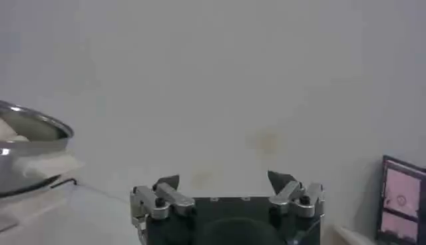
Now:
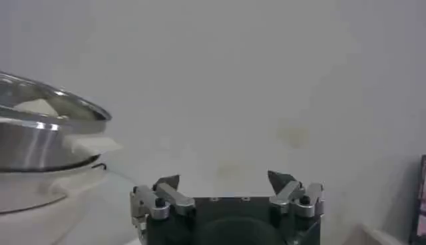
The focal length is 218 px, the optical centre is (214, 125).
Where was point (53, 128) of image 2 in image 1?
[3, 152]
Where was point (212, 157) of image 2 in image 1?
[186, 166]
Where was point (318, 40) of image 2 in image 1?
[285, 49]
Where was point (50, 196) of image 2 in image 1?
[0, 225]
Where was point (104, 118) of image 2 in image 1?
[66, 135]
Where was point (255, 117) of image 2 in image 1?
[227, 125]
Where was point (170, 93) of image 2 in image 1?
[142, 103]
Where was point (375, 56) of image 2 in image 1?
[338, 64]
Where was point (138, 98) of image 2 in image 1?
[108, 109]
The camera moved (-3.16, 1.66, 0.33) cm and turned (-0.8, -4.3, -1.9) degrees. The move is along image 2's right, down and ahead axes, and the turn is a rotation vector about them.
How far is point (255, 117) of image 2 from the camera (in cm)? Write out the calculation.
Same point in image 1: (227, 125)
Lens distortion: small
Without the rotation = (227, 125) rotated by (0.8, 4.3, 1.9) degrees = (244, 123)
Parallax in x = 244 - 255 = -11 px
Pixels from centre = 244 - 214 = 30 px
Depth = (focal length · move right - pixels from centre · move ahead) / parallax = (218 · (-3.16) - 30 · 0.33) / (-11) = (-688.88 - 9.9) / (-11) = -698.78 / (-11) = 63.5 cm
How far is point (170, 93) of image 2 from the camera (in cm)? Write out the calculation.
Same point in image 1: (142, 103)
Lens distortion: small
Without the rotation = (142, 103) rotated by (0.8, 4.3, 1.9) degrees = (160, 98)
Parallax in x = 160 - 170 = -10 px
Pixels from centre = 160 - 214 = -54 px
Depth = (focal length · move right - pixels from centre · move ahead) / parallax = (218 · (-3.16) - (-54) · 0.33) / (-10) = (-688.88 - (-17.82)) / (-10) = -671.06 / (-10) = 67.1 cm
